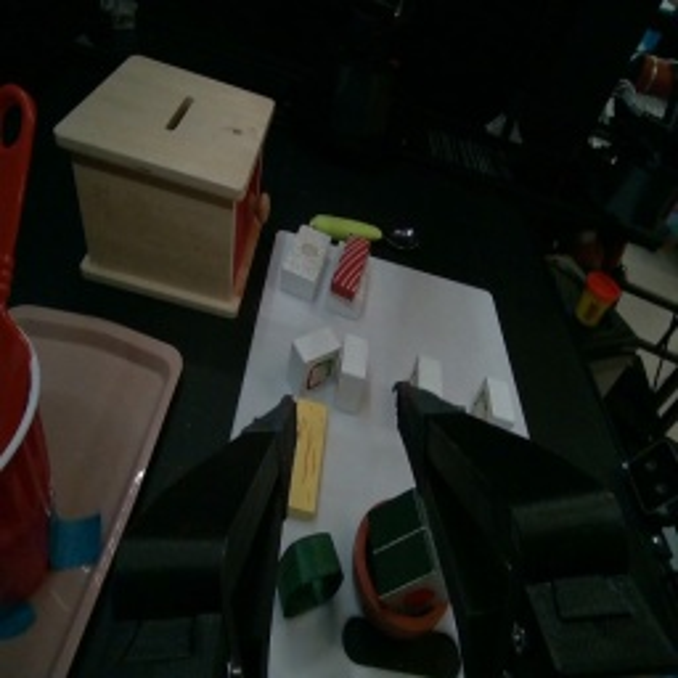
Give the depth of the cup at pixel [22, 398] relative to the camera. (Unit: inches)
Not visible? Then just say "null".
8
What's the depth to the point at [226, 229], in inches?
14
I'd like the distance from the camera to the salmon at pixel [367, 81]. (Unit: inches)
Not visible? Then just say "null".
null
